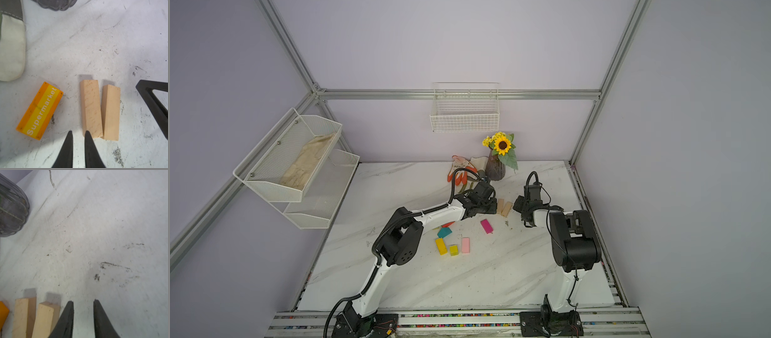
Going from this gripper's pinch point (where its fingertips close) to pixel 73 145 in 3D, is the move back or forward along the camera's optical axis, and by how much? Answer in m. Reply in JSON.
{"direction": "forward", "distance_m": 0.036}

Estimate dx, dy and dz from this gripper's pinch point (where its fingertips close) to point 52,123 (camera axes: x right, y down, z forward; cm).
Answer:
(-3.7, -0.1, 3.0)

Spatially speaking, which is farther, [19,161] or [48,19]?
[48,19]

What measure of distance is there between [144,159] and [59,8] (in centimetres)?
28.0

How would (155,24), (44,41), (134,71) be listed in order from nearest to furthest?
(44,41), (134,71), (155,24)

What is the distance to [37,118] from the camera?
0.351 ft

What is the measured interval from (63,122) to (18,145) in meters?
0.056

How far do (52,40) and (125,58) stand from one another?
143 mm

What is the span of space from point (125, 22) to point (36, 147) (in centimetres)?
27.6

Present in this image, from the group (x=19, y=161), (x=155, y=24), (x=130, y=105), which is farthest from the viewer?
(x=155, y=24)

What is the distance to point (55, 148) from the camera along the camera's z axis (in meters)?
0.121

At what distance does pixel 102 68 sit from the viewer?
0.172m

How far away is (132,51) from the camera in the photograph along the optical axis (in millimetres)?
209

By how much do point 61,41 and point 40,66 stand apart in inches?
2.05

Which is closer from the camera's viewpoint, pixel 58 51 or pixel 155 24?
pixel 58 51

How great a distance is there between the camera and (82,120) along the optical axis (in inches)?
5.33

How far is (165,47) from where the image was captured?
0.261m

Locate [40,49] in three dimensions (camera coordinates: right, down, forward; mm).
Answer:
(-65, -49, 137)

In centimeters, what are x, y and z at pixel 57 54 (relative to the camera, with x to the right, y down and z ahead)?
(-4.1, -4.4, 14.5)

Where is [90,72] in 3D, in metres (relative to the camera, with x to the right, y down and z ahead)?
(0.010, -0.019, 0.161)

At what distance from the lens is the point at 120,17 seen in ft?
0.710

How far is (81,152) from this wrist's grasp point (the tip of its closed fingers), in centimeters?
5.4

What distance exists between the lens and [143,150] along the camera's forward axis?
0.172 metres

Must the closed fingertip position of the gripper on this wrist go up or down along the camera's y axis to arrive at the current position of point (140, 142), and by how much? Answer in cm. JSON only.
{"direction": "down", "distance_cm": 4.6}

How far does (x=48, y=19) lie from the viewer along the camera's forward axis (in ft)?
0.490

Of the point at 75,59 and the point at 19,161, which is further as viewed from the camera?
the point at 75,59

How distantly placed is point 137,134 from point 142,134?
1.4 cm
